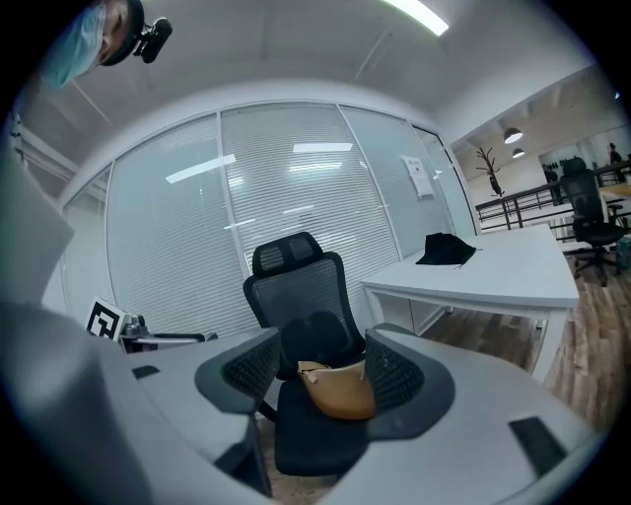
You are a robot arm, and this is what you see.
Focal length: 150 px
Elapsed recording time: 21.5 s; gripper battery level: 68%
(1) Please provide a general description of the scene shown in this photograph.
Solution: The wide-angle view shows an office with glass partitions, horizontal blinds, white desks and dark mesh chairs. Various items have been left on the furniture, and a person wearing a face mask is partly visible at the upper left. A further area with wood-look flooring and hanging lamps extends to the right.
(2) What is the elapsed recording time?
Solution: The elapsed recording time is 21.5 s.
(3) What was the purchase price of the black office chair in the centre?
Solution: The purchase price of the chair cannot be determined from the photograph.
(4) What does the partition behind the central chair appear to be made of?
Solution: Glass panels in a light frame
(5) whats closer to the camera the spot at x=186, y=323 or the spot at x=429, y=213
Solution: The spot at x=186, y=323
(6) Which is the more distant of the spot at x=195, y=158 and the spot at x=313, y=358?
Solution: The spot at x=195, y=158
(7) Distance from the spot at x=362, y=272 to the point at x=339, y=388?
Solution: 764 mm
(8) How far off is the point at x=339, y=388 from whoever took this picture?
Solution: 370 mm
